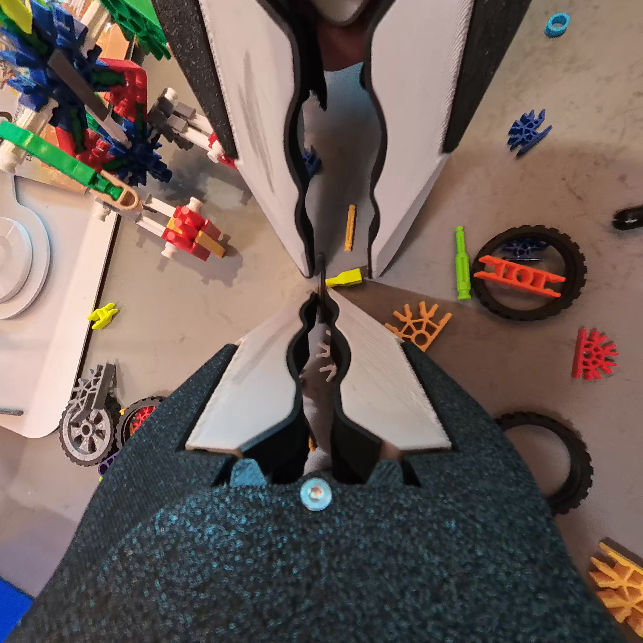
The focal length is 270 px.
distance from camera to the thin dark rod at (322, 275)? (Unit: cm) About 15.1 cm.
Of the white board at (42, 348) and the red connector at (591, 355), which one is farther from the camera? The white board.
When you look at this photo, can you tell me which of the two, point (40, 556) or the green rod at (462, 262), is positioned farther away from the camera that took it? Point (40, 556).
